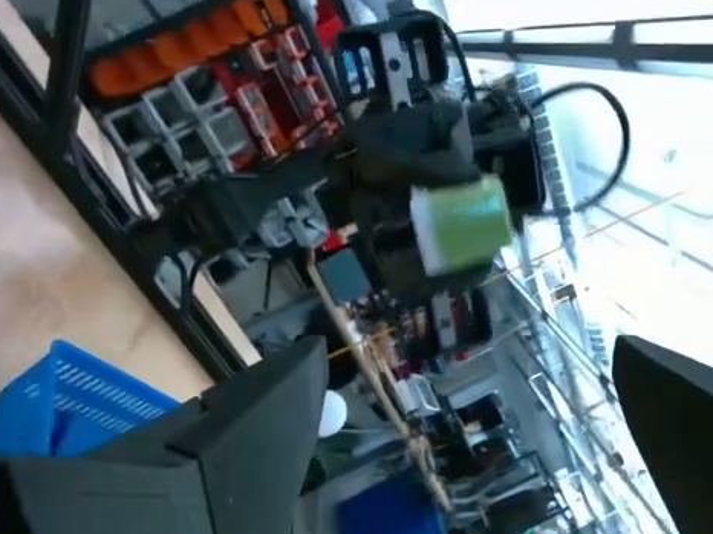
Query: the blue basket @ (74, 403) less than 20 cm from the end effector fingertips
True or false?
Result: false
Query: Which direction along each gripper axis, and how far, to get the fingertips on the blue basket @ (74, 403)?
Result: left 28.0 cm / down 17.3 cm / forward 22.1 cm
